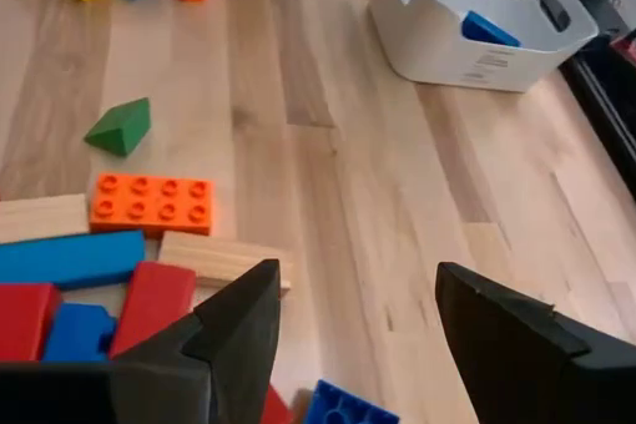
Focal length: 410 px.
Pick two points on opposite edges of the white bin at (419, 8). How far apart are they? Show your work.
True span ~ 20.3 cm
Edges: (380, 36), (594, 36)
Span in the image = 594 - 380 = 214 px
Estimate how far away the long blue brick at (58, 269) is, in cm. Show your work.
True span ~ 2.6 cm
Edges: (55, 239), (60, 289)
Span in the image = sqrt((60 - 55)**2 + (289 - 239)**2) = 50 px
Depth = focal length * true span / span in the image = 410 * 2.6 / 50 = 21.3 cm
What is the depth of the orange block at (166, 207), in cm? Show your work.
True span ~ 6.3 cm
Edges: (92, 202), (211, 211)
Span in the image = sqrt((211 - 92)**2 + (211 - 202)**2) = 119 px
Depth = focal length * true span / span in the image = 410 * 6.3 / 119 = 21.7 cm
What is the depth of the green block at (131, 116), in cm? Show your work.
True span ~ 4.1 cm
Edges: (104, 148), (147, 99)
Span in the image = sqrt((147 - 104)**2 + (148 - 99)**2) = 65 px
Depth = focal length * true span / span in the image = 410 * 4.1 / 65 = 25.9 cm
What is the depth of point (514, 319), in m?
0.07
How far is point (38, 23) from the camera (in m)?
0.29
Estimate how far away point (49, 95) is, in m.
0.26
